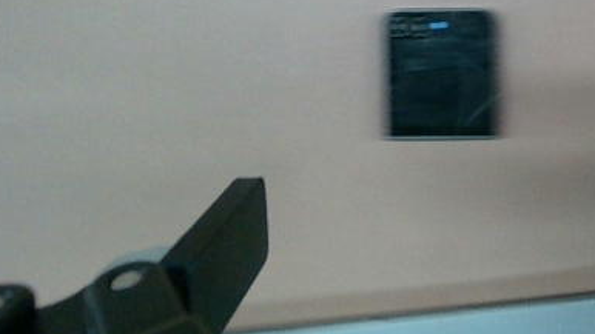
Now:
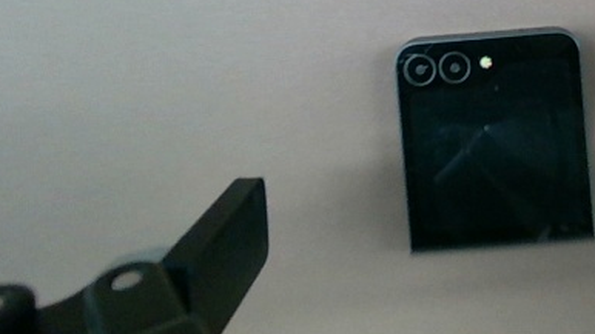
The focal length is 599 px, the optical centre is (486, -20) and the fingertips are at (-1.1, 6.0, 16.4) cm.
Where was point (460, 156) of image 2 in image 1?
[422, 81]
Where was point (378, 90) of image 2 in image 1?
[372, 39]
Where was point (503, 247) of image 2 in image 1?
[447, 138]
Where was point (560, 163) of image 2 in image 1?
[484, 90]
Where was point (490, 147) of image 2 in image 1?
[441, 77]
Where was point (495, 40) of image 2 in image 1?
[447, 13]
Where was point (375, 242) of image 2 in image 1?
[366, 133]
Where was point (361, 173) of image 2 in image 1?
[360, 89]
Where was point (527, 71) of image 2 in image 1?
[466, 33]
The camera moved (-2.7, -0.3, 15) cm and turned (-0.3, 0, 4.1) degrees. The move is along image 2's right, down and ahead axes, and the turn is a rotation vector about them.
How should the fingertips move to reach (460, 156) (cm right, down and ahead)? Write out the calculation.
In image 1: (422, 81)
Lens distortion: small
Corrected for the turn = (422, 81) rotated by (0.3, 0, -4.1) degrees = (429, 82)
Disparity in y = 82 − 156 = -74 px
Pixels from centre = 82 − (-20) = 102 px
Depth = (focal length × move down − pixels from centre × move ahead) / disparity = (599 × (-0.3) − 102 × 15) / (-74) = (-179.7 − 1530) / (-74) = -1709.7 / (-74) = 23.1 cm
Right of the camera = (x − centre x) × depth / focal length = (460 − 486) × 23.1 / 599 = -1.0 cm
Down from the camera = (y − centre y) × depth / focal length = (156 − (-20)) × 23.1 / 599 = 6.8 cm
Offset = (right, down, depth) − fingertips = (-1.0, 6.8, 23.1) − (-1.1, 6.0, 16.4) = (0.1, 0.8, 6.7) cm
Between the fingers? no
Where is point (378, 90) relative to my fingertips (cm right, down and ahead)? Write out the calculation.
In image 1: (372, 39)
Lens distortion: small
Corrected for the turn = (372, 39) rotated by (0.3, 0, -4.1) degrees = (376, 44)
Disparity in y = 44 − 90 = -46 px
Pixels from centre = 44 − (-20) = 64 px
Depth = (focal length × move down − pixels from centre × move ahead) / disparity = (599 × (-0.3) − 64 × 15) / (-46) = (-179.7 − 960) / (-46) = -1139.7 / (-46) = 24.8 cm
Right of the camera = (x − centre x) × depth / focal length = (378 − 486) × 24.8 / 599 = -4.5 cm
Down from the camera = (y − centre y) × depth / focal length = (90 − (-20)) × 24.8 / 599 = 4.6 cm
Offset = (right, down, depth) − fingertips = (-4.5, 4.6, 24.8) − (-1.1, 6.0, 16.4) = (-3.4, -1.4, 8.4) cm
Between the fingers? no
